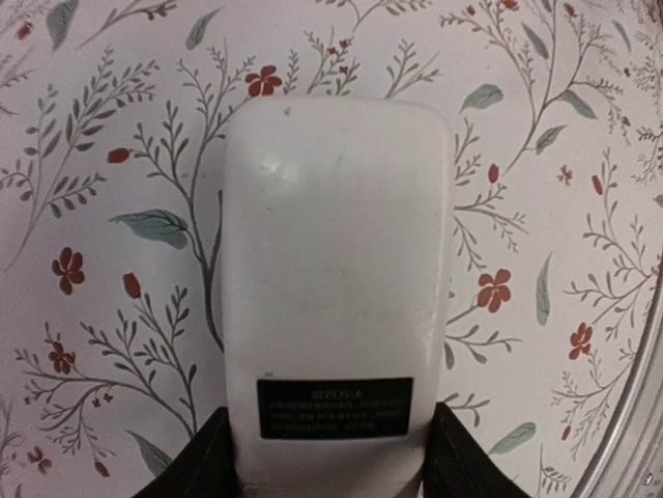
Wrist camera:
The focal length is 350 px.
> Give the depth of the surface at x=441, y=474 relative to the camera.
71 millimeters.
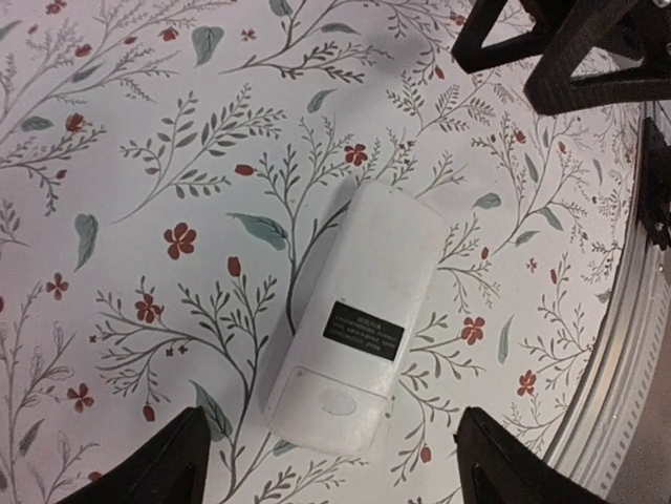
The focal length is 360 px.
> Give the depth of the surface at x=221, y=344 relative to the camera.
157 millimeters.
